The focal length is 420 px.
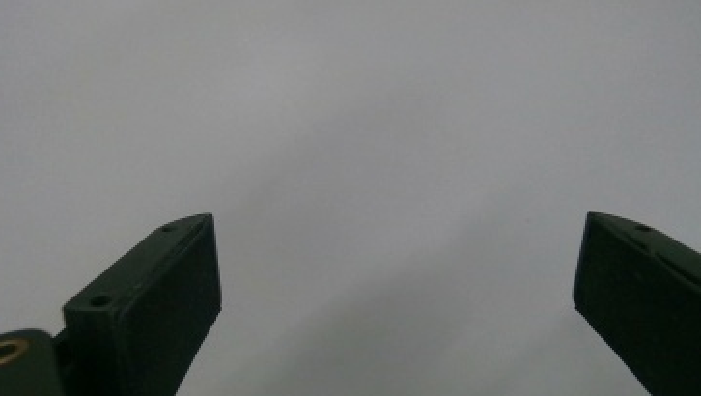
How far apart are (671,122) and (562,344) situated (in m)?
0.099

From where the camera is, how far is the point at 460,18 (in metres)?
0.202

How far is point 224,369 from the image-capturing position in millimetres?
135

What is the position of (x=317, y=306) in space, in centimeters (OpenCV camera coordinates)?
(-1.1, 3.7, 14.2)

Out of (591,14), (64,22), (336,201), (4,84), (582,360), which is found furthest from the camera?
(64,22)

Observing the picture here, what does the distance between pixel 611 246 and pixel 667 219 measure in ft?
0.256

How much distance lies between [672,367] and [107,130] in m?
0.221

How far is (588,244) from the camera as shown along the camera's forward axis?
9.1cm

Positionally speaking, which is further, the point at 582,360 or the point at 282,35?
the point at 282,35

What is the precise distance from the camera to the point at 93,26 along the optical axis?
24.1cm

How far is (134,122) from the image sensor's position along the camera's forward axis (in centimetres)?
19.8

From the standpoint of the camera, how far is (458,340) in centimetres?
13.0

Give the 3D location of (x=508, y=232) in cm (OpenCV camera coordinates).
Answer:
(5.5, 1.2, 14.5)

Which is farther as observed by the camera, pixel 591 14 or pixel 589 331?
pixel 591 14

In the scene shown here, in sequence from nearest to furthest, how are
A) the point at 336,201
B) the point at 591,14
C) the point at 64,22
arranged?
the point at 336,201 → the point at 591,14 → the point at 64,22

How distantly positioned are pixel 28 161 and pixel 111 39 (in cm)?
8.2

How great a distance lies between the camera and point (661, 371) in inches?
2.87

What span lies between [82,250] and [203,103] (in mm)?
82

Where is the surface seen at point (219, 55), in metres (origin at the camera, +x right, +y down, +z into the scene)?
(-0.066, -0.072, 0.213)

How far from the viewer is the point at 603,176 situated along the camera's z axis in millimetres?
151

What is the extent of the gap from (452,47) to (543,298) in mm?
119

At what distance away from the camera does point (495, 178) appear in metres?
0.157

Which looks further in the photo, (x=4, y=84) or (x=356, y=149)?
(x=4, y=84)
